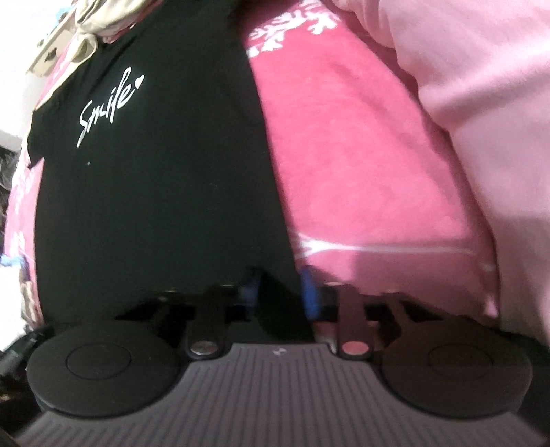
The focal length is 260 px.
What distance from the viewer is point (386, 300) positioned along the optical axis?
8.4 cm

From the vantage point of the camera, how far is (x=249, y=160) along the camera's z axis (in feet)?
0.526

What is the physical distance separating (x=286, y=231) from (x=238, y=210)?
33 millimetres

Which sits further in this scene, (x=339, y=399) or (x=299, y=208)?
(x=299, y=208)

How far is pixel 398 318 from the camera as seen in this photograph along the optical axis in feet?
0.228

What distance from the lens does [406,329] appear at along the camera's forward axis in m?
0.063

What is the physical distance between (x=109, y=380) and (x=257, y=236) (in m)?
0.117

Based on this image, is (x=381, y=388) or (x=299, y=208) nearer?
(x=381, y=388)

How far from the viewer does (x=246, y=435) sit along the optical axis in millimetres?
33

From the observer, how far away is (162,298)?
82 millimetres

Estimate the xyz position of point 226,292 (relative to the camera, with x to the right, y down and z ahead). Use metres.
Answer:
(-0.020, 0.027, 0.092)

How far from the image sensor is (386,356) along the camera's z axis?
53 mm

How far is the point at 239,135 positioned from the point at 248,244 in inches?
2.90

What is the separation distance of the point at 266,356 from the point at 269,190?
11.0 cm

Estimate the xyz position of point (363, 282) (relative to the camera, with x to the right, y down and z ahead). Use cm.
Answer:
(4.7, 3.5, 13.6)

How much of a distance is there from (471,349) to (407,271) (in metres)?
0.082

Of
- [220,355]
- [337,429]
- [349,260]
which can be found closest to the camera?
[337,429]

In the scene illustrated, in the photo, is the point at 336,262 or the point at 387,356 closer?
the point at 387,356

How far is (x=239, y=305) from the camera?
8.6 centimetres

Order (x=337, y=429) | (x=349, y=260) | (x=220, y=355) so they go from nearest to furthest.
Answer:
(x=337, y=429) < (x=220, y=355) < (x=349, y=260)

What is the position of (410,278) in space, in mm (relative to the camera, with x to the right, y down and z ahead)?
(72, 32, 127)

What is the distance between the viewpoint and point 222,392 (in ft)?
0.141

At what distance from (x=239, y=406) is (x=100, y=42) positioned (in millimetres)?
610
